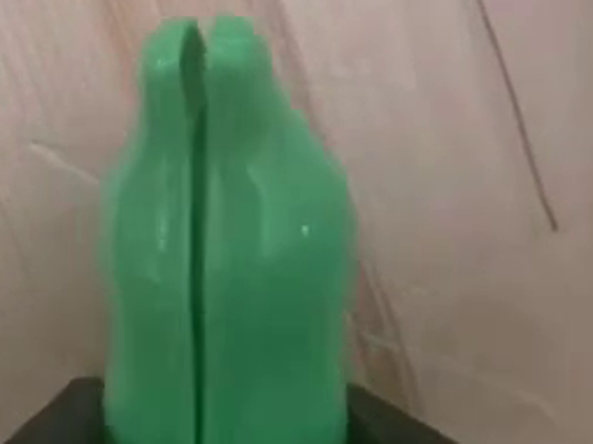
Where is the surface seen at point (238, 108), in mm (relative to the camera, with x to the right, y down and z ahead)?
(-7, -12, 83)

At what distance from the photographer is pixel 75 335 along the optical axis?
0.097 m

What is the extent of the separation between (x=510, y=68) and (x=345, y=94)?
22 mm

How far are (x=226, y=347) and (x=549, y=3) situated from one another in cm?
6.3

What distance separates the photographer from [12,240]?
0.311 feet

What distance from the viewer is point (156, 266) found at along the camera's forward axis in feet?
0.274

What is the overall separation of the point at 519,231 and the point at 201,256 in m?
0.047

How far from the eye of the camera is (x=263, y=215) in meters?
0.084

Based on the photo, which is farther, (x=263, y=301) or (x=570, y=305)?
(x=570, y=305)

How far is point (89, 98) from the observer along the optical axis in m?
0.096

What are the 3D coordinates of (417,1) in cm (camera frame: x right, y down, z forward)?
(1.5, -2.8, 10.4)

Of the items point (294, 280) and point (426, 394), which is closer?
point (294, 280)

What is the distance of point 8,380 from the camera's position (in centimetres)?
9.5

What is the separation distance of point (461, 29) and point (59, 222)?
58 millimetres

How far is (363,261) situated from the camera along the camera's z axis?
0.104m

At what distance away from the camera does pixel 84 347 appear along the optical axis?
0.097 metres

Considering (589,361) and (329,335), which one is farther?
(589,361)

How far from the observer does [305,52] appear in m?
0.101

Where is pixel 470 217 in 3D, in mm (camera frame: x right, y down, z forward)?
(22, 0, 107)

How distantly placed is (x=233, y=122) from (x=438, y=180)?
0.034m
